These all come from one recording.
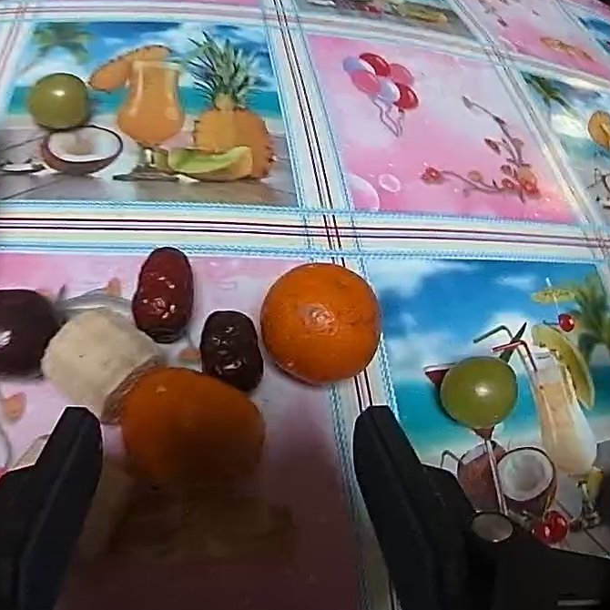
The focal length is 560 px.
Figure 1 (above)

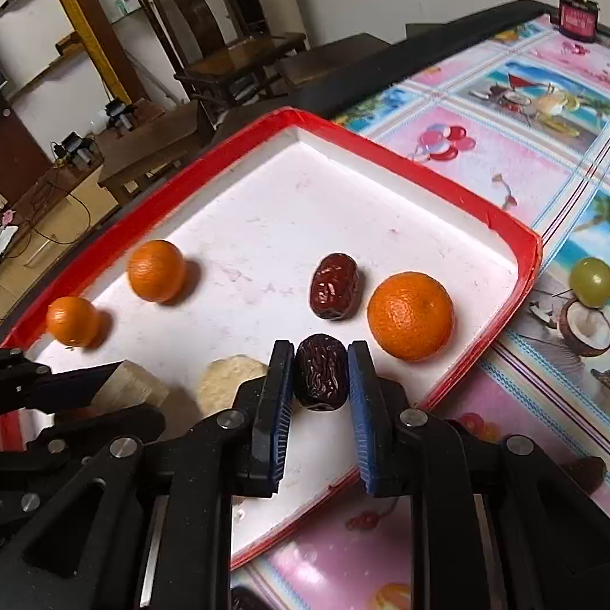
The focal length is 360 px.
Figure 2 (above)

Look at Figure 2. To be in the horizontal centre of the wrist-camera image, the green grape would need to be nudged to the left.
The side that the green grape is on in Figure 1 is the right.
